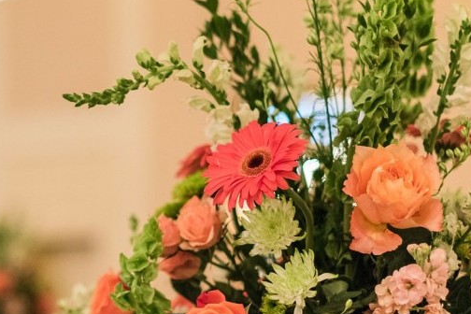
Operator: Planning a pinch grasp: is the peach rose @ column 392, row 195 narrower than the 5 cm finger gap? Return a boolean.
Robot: False
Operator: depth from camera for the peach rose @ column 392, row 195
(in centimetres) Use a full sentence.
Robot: The peach rose @ column 392, row 195 sits 134 cm from the camera.
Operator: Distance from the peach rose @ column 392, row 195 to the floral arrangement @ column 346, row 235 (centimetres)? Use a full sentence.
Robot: Going straight from the floral arrangement @ column 346, row 235 to the peach rose @ column 392, row 195 covers 11 cm.
